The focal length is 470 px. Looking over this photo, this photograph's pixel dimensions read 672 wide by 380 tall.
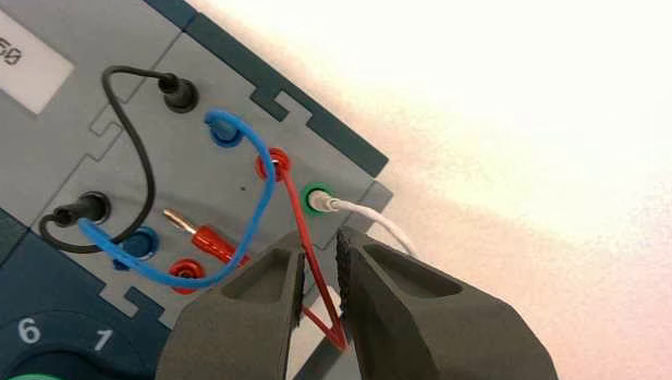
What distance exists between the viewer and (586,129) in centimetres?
32.1

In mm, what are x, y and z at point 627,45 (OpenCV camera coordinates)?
(195, -98, 322)

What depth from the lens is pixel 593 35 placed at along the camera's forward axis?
317mm

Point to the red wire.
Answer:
(314, 264)

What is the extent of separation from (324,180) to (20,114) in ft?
0.419

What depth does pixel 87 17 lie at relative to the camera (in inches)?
6.94

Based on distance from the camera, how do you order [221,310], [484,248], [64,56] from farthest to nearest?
[484,248]
[64,56]
[221,310]

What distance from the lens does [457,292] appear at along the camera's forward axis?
0.094m

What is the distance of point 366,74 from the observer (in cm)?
28.6

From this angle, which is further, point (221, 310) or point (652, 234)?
point (652, 234)

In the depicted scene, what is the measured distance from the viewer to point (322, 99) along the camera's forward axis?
0.279 metres

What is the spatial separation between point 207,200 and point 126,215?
3.4cm

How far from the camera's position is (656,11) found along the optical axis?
12.75 inches

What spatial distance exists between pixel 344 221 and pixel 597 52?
231mm

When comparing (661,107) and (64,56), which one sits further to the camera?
(661,107)

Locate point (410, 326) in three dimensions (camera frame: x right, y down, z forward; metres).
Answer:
(0.012, 0.023, 0.082)

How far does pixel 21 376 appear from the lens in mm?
162

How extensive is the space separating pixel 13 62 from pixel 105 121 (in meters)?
0.044
